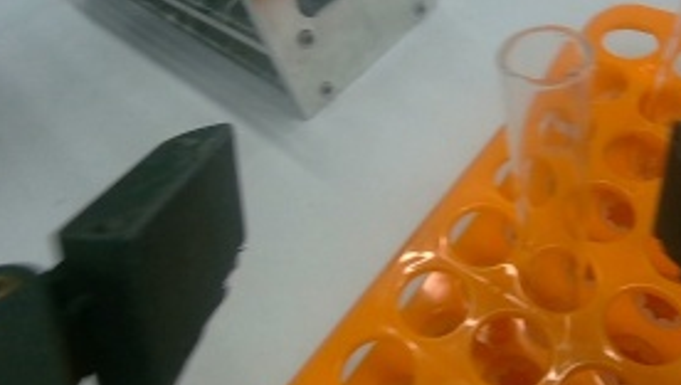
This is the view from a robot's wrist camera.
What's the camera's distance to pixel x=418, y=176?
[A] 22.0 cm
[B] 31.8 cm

A

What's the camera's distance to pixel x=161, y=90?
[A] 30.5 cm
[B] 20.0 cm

A

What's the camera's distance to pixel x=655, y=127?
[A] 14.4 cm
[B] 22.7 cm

A

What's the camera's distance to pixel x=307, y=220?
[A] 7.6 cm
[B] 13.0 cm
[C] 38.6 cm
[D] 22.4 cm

D

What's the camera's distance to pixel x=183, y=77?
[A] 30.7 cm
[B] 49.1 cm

A

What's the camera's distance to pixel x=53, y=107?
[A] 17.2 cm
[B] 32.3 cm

B

